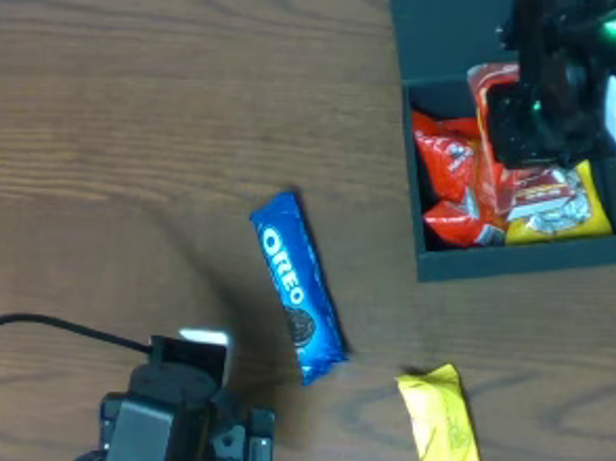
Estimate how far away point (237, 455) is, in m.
0.73
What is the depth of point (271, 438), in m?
0.76
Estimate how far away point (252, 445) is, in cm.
75.5
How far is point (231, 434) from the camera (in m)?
0.73
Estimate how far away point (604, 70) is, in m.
0.58
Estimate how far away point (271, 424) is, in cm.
75.7
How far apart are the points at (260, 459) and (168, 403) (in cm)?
17.5
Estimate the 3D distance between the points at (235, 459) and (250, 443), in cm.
2.2
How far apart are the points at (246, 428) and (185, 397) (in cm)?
12.4
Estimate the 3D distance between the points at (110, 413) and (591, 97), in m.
0.44
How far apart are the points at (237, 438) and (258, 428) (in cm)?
2.9
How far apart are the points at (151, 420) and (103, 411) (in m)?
0.18
